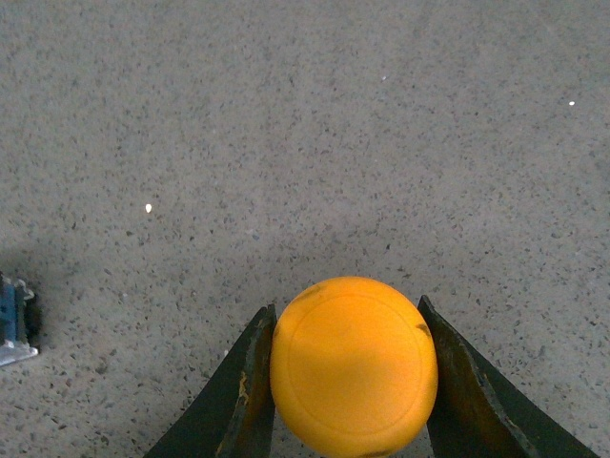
Camera distance of the yellow cap at column 355, row 364?
78 mm

Please tell me the depth of the surface at column 218, row 435 as seen from the camera.
61 mm

depth of the surface at column 280, row 200
210 mm

